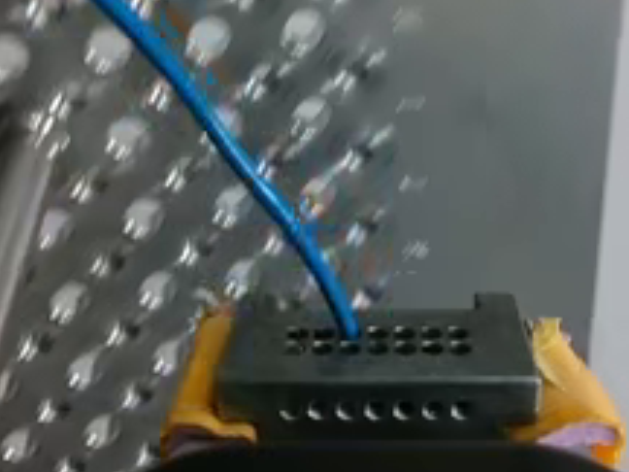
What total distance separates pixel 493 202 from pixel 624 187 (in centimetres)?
6.7

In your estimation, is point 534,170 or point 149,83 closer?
point 149,83

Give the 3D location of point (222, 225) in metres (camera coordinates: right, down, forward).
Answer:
(-0.021, -0.002, 0.204)

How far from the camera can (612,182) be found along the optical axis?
0.256 m

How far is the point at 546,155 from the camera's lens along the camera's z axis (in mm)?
208

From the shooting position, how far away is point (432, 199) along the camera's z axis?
0.210m

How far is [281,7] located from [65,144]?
54mm

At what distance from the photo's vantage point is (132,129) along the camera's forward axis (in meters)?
0.190

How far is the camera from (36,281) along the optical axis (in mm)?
204

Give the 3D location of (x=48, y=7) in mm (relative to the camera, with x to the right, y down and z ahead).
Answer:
(-52, -45, 175)

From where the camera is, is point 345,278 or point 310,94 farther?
point 345,278

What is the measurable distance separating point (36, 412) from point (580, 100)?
6.00 inches

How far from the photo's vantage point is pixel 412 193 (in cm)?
20.8

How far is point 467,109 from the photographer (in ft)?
0.654

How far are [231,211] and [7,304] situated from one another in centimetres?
7.6

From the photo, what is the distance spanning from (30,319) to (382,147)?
0.091 m

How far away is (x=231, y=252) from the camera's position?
0.682 ft

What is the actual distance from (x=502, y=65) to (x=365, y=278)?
0.061m

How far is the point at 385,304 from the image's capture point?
0.730 feet

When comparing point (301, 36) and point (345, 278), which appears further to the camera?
point (345, 278)

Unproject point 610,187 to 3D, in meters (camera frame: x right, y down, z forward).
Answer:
(0.088, -0.014, 0.256)
